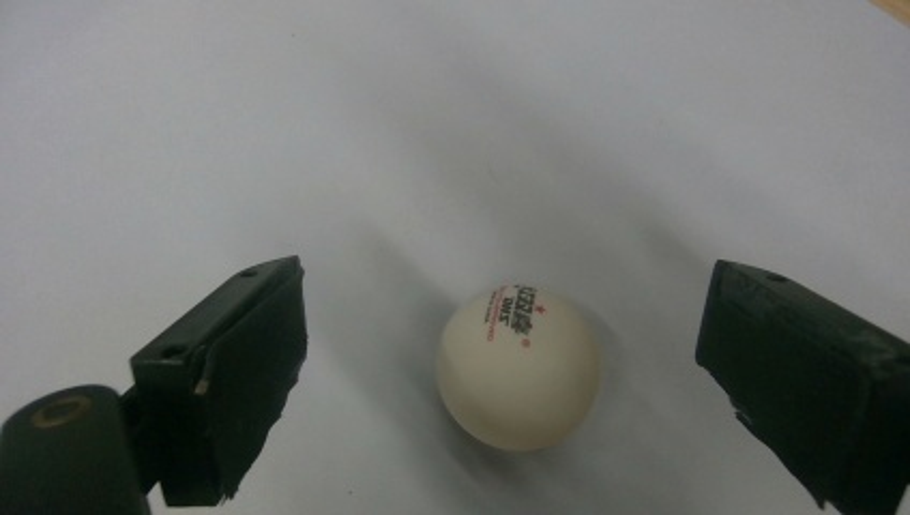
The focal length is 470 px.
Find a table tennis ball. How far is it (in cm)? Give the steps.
Location: (520, 350)
Edge pixels: (519, 286), (519, 449)
Size in the image = 449 - 286 = 163 px
Real size ≈ 3.7 cm
Depth = focal length × real size / size in the image = 470 × 3.7 / 163 = 10.7 cm
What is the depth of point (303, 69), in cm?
16.6
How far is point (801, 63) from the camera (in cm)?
16.5
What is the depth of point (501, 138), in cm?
15.9
